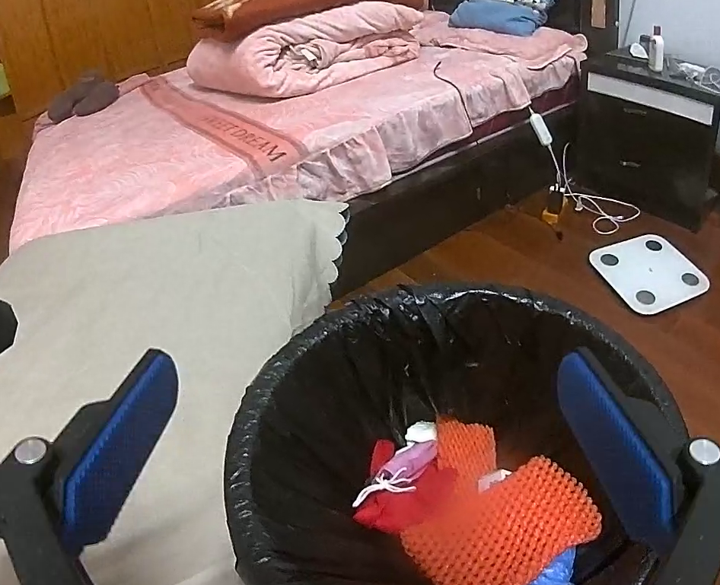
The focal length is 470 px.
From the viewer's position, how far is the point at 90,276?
56.9 cm

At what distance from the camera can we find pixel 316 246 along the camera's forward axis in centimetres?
59.2

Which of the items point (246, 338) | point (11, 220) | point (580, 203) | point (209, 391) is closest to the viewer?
point (209, 391)

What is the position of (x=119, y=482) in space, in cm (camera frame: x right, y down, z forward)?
(-5.2, 4.3, 8.7)

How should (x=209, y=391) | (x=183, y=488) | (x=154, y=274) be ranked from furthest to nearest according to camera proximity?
(x=154, y=274), (x=209, y=391), (x=183, y=488)

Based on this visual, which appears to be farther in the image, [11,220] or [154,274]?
[11,220]

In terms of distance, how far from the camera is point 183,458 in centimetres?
34.9

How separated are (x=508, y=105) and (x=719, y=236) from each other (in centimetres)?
83.4

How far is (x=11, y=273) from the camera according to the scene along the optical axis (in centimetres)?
60.4

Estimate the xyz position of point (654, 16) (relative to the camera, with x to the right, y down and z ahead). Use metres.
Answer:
(1.077, -0.957, 1.216)

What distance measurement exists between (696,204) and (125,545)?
61.84 inches

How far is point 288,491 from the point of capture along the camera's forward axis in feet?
1.04

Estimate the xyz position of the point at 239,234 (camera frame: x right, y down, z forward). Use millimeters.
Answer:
(-160, -74, 601)

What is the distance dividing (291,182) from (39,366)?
71.1 centimetres

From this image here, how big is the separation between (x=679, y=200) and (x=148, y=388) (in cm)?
156.2

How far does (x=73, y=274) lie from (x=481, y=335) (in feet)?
1.80

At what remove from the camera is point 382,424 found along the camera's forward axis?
0.45 metres

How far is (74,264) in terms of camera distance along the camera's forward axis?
23.58 inches

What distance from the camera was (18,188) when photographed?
250.2cm

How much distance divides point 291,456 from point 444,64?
4.453 ft

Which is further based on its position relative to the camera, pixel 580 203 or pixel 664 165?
pixel 580 203

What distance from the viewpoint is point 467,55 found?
140.1 cm

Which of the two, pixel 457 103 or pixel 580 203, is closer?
pixel 457 103
